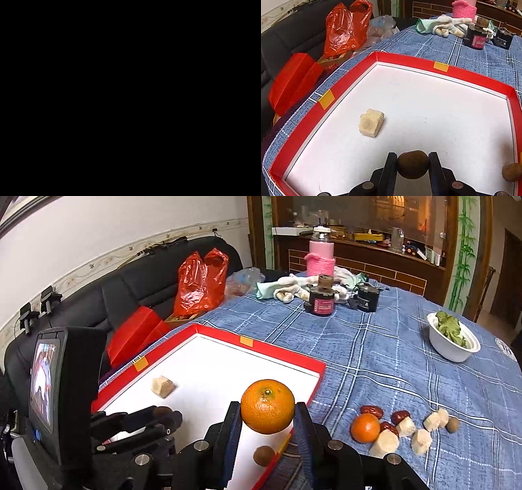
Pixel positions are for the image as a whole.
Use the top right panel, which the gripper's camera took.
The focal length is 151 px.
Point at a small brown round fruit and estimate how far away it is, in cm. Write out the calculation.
Pixel: (413, 164)
Endpoints: (410, 151), (416, 179)
Size in the image = √((416 − 410)² + (179 − 151)²) = 29 px
Real size ≈ 2.2 cm
Depth = focal length × real size / size in the image = 151 × 2.2 / 29 = 11.5 cm
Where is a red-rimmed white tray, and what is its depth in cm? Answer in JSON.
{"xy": [444, 67], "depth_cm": 23.7}
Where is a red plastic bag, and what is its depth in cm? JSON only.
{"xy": [346, 28], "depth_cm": 65.0}
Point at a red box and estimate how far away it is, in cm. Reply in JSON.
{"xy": [292, 79], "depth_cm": 50.7}
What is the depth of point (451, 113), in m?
0.199
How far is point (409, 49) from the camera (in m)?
0.311
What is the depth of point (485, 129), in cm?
18.4
